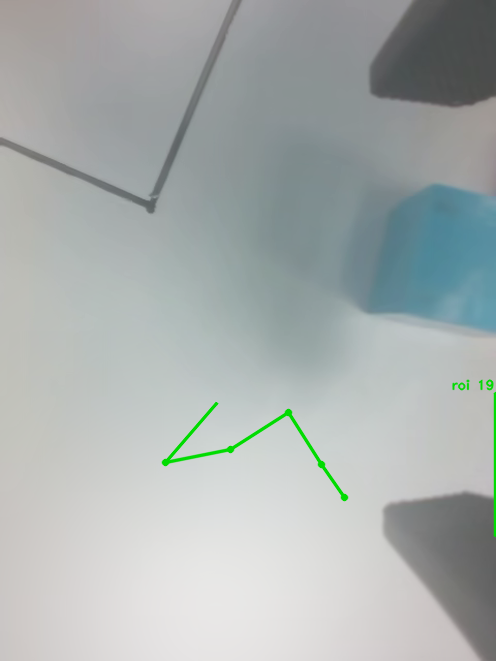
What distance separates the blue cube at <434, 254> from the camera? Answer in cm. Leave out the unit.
16.4
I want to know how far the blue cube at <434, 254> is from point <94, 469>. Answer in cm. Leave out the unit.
14.1
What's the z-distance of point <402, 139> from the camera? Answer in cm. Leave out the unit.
19.4
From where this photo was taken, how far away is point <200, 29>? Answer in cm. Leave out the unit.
18.5
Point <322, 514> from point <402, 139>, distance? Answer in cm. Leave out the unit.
14.5
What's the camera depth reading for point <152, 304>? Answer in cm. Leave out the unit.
19.1
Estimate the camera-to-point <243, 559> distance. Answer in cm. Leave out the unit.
20.0
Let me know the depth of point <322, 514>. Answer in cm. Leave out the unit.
20.2
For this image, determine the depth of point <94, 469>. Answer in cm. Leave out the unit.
19.3
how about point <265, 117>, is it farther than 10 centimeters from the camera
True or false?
True
